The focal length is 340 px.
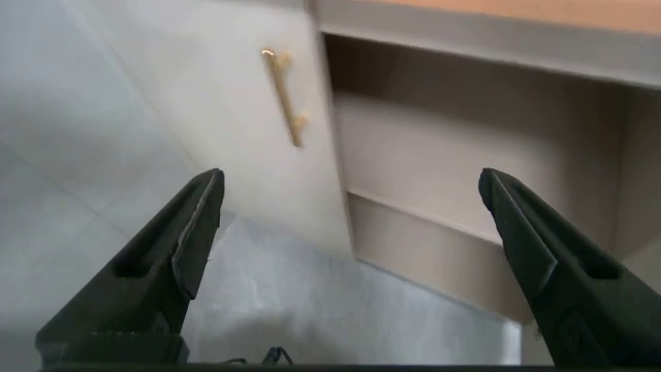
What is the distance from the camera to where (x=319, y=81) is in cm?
38.6

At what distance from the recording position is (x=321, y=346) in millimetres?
834

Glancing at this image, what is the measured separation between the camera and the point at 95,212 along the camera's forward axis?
64.6 centimetres

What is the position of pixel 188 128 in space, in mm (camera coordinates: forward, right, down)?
(652, -270, -107)

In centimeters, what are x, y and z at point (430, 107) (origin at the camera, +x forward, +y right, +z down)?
(67.7, 20.3, -15.3)

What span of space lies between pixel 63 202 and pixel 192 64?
1.150ft

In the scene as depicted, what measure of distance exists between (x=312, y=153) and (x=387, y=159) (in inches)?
6.30

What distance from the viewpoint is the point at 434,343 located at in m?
0.805

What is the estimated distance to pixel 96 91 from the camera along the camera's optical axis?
56.5 centimetres

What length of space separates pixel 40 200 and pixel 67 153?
0.089 metres

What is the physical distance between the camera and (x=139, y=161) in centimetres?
69.5

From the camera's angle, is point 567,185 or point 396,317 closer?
point 567,185

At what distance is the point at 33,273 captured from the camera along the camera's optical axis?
586 mm

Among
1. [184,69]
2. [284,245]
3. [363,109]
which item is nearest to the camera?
[184,69]

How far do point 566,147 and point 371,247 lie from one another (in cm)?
44.7

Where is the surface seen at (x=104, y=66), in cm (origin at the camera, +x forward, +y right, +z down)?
(56.6, -37.7, -19.8)

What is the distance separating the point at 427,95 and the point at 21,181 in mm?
719

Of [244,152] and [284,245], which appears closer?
[244,152]

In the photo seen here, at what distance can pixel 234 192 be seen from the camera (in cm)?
81.8

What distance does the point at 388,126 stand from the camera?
0.656m

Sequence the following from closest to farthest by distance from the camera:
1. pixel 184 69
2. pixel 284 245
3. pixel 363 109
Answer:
pixel 184 69, pixel 363 109, pixel 284 245

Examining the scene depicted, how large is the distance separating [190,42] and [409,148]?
0.391 meters

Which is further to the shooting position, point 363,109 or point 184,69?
point 363,109
